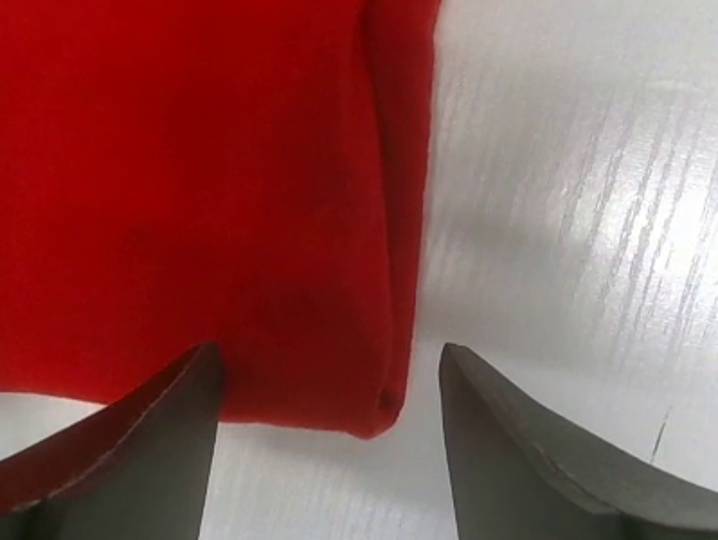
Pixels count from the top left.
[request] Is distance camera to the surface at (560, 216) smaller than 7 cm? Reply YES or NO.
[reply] NO
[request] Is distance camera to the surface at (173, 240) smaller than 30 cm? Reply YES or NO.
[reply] YES
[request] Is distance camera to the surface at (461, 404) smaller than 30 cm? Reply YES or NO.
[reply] YES
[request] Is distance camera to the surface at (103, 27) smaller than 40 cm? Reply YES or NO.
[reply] YES
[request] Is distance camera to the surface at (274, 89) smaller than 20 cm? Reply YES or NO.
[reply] YES
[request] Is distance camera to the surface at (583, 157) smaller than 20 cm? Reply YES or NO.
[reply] YES
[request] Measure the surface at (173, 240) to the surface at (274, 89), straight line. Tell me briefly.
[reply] Taking depth into account, the surface at (173, 240) and the surface at (274, 89) are 4 cm apart.
